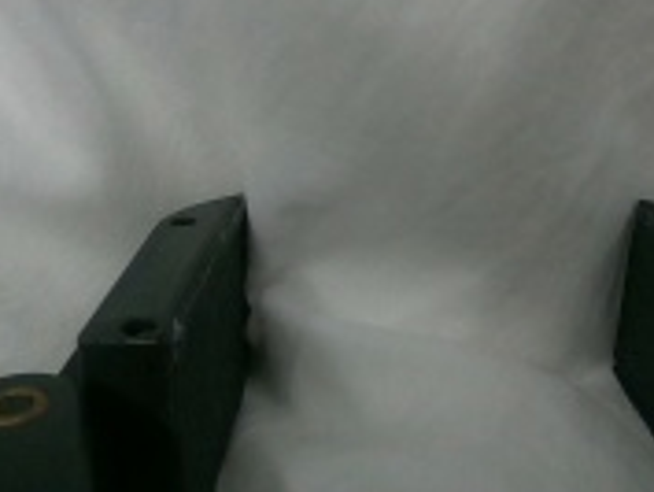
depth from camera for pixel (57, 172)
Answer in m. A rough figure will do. Approximately 0.13 m.
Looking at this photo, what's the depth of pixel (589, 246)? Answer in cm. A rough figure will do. The camera is 11 cm from pixel (589, 246).
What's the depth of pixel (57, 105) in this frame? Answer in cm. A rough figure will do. About 13 cm from the camera.
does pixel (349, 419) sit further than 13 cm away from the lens No
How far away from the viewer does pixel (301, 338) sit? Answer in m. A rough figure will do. Close to 0.11 m.
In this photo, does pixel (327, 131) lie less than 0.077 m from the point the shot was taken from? No
